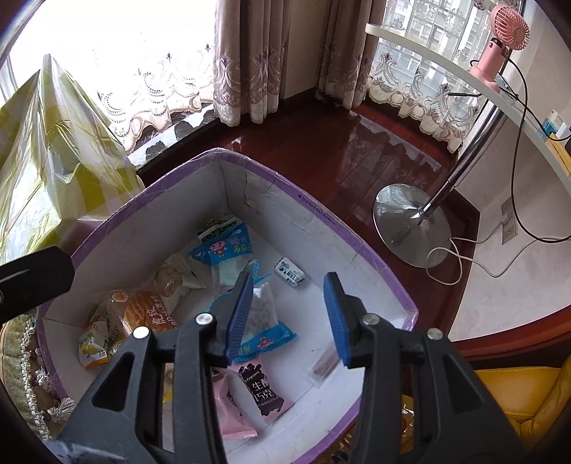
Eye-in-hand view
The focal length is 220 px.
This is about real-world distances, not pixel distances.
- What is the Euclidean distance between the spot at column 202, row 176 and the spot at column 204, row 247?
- 3.1 in
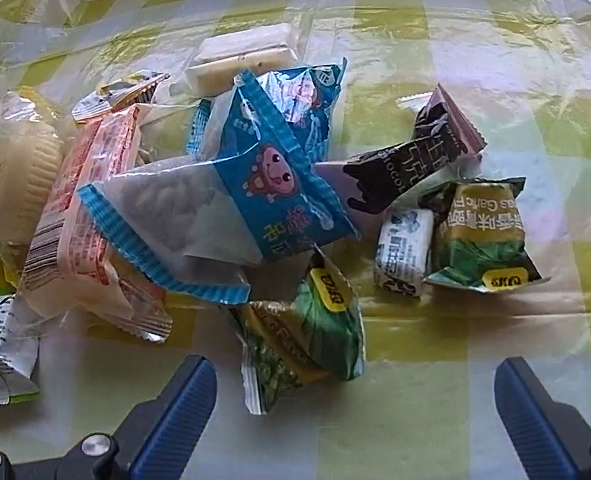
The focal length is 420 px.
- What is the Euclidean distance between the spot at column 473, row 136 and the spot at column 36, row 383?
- 9.6 in
